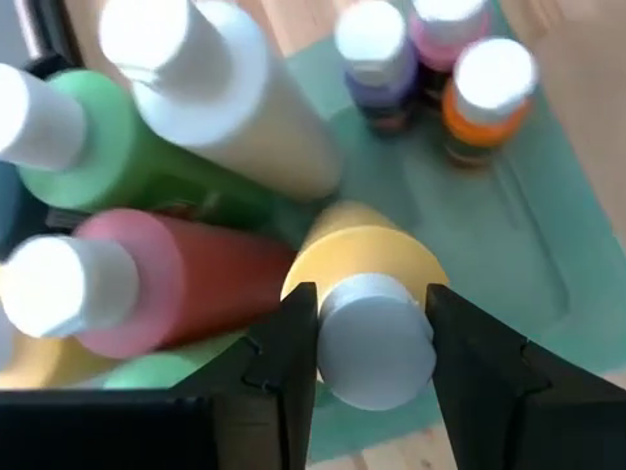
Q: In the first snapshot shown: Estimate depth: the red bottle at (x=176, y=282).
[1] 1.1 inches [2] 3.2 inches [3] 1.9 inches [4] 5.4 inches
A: [4]
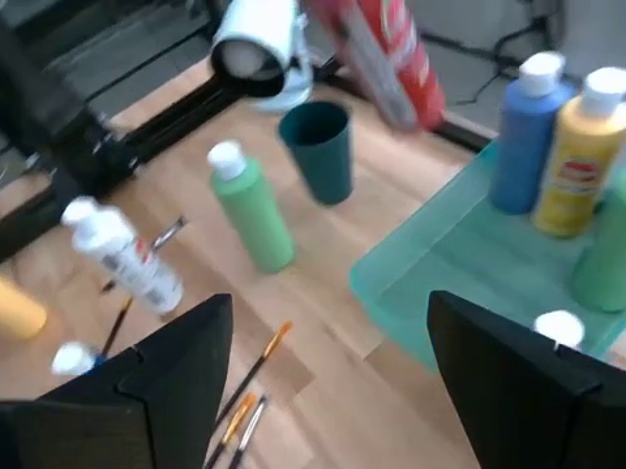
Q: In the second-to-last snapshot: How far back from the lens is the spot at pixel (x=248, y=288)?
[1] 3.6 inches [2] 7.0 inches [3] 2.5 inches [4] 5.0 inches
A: [2]
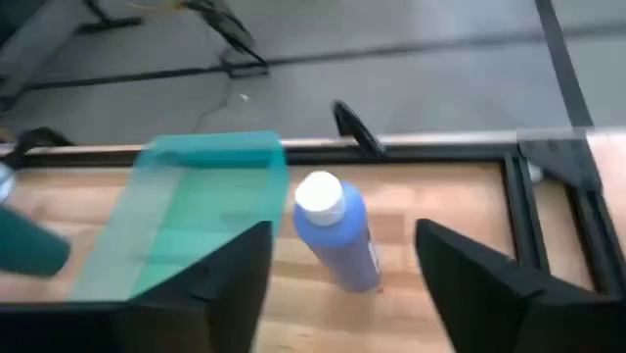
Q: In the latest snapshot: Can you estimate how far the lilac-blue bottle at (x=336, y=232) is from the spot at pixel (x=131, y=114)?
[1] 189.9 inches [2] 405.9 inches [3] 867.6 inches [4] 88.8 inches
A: [4]
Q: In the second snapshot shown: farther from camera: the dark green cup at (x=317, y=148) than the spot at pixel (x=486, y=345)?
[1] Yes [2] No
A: [1]
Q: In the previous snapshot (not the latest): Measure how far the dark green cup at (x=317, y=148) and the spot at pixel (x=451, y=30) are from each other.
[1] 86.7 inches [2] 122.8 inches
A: [1]
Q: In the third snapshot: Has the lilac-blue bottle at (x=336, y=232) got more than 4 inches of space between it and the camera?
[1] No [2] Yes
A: [2]
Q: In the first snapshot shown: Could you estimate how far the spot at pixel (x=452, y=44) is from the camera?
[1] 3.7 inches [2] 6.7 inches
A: [2]
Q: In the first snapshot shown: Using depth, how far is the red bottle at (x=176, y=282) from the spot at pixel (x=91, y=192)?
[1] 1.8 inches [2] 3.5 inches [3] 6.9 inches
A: [1]
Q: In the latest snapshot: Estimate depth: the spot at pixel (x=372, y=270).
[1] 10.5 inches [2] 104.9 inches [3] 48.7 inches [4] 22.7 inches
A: [1]
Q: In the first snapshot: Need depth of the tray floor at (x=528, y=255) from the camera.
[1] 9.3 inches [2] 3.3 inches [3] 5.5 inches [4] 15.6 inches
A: [1]
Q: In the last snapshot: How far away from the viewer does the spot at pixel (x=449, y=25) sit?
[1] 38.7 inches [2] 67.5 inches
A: [2]
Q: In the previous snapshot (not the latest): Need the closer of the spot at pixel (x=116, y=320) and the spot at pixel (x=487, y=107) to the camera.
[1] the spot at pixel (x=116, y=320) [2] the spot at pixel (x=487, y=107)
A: [1]
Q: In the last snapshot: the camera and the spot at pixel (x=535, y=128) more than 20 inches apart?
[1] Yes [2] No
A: [1]
